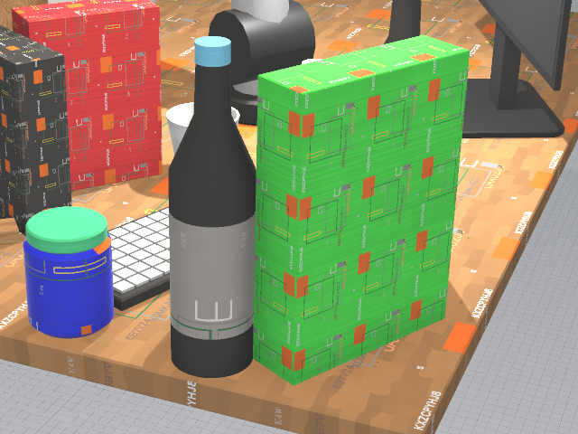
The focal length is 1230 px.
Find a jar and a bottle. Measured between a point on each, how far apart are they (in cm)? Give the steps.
Jar: at (69, 272), depth: about 112.5 cm
Bottle: at (211, 228), depth: about 104.2 cm
Offset in the image plane: about 14.1 cm
Depth offset = 112.5 - 104.2 = 8.3 cm
Distance = sqrt(offset in the image plane^2 + depth offset^2) = sqrt(14.1^2 + 8.3^2) = 16.4 cm
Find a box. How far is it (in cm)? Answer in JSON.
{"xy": [106, 84], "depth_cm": 143.2}
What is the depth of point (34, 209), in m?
1.34
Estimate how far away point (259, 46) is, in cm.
162.9
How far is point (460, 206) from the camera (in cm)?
145.6
